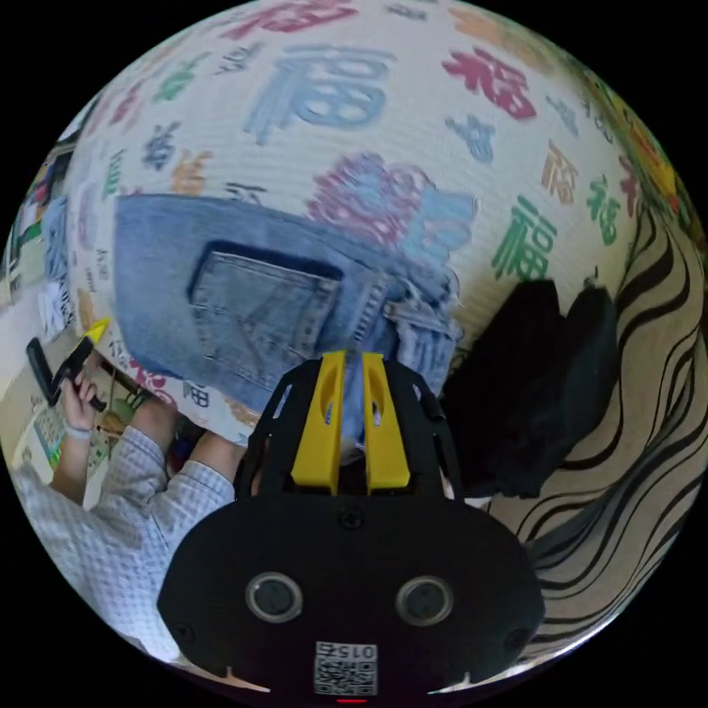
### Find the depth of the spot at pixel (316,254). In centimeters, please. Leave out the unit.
16.9

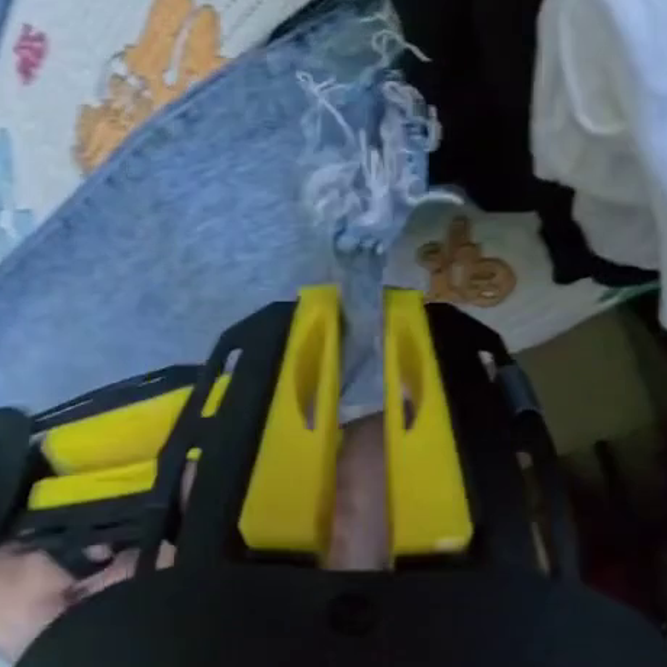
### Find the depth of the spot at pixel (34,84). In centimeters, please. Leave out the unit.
20.2

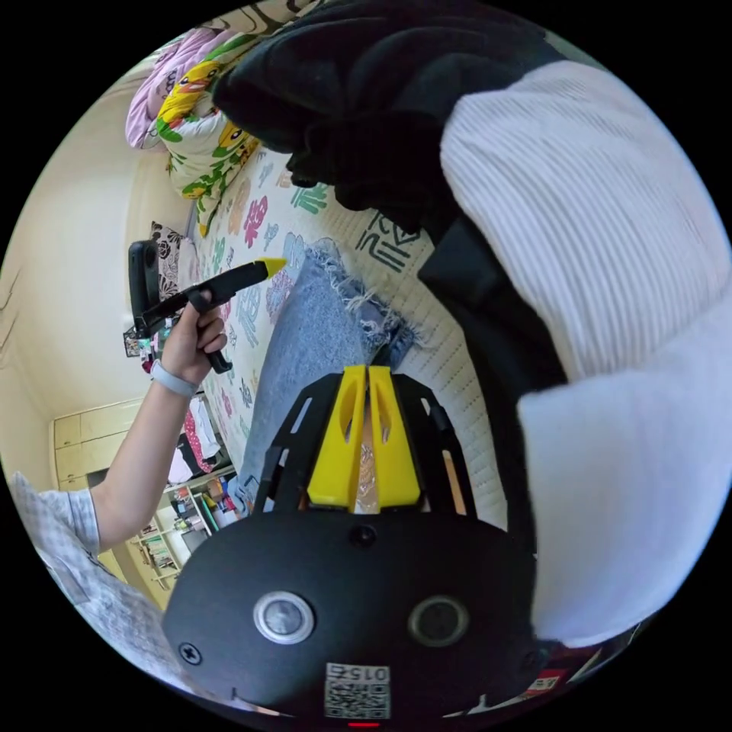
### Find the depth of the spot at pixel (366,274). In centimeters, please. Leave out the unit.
19.2

